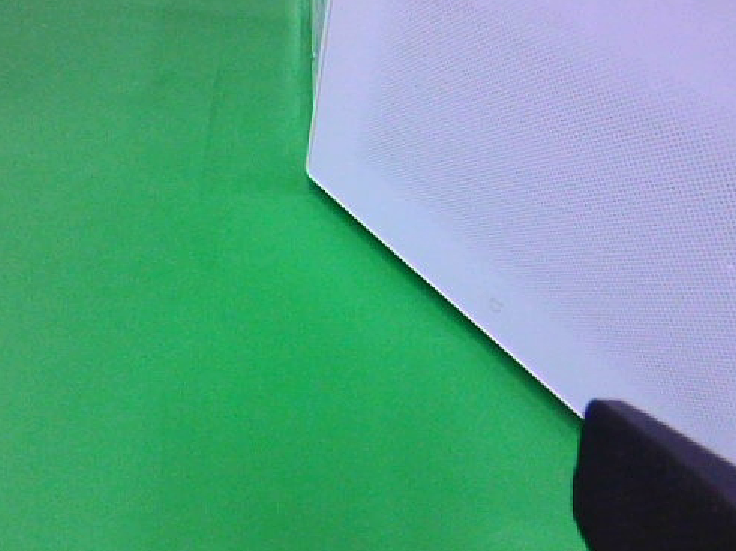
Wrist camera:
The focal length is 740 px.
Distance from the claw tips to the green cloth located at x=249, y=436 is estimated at 296 millimetres.
